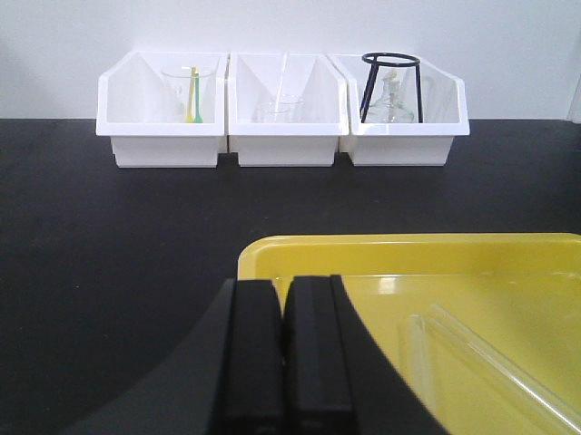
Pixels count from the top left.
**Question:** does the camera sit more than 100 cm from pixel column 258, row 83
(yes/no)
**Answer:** No.

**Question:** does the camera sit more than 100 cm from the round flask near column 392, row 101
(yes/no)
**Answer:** No.

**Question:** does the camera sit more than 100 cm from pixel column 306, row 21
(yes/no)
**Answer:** No.

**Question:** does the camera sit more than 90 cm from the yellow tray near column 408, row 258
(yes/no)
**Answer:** No.

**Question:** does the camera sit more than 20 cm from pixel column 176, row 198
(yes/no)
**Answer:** Yes.

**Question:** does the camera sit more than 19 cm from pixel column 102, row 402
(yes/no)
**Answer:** Yes.

